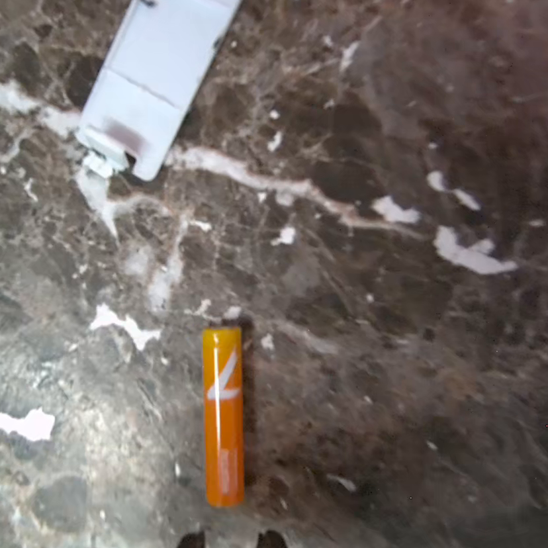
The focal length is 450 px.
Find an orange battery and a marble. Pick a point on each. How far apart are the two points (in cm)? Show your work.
Orange battery: pixel (221, 340), depth ≈ 11.5 cm
Marble: pixel (517, 486), depth ≈ 11.8 cm
Offset across the image ≈ 8.6 cm
Depth offset = 11.8 − 11.5 = 0.3 cm
Straight-line distance = √(offset across the image² + depth offset²) = √(8.6² + 0.3²) = 8.6 cm
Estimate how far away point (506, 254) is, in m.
0.115
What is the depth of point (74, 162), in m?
0.122
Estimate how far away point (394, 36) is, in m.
0.114
